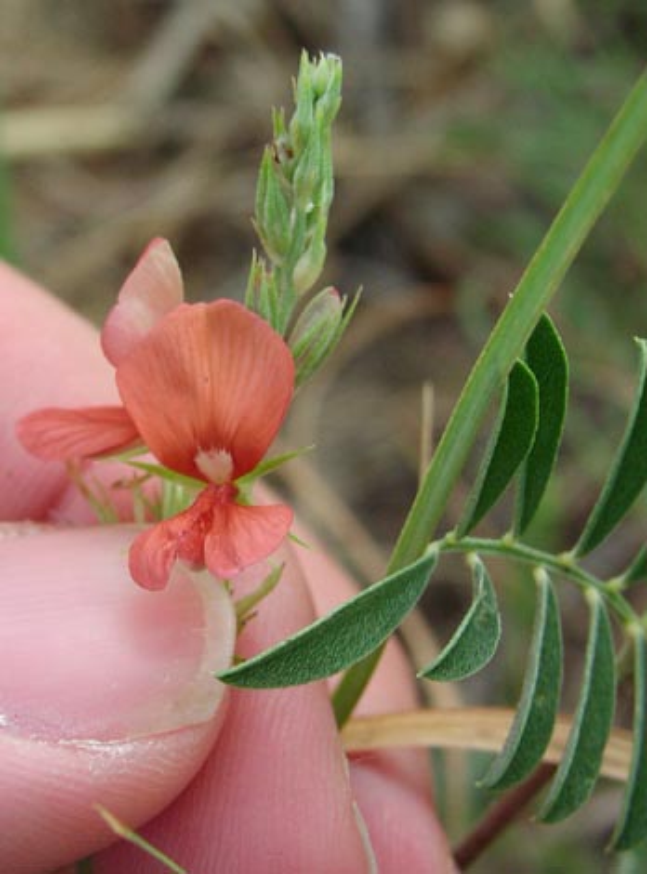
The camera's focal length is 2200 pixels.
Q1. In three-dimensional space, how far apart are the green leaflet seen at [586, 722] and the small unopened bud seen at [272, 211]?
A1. 3.4 centimeters

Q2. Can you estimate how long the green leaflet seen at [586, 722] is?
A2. 1.3 centimeters

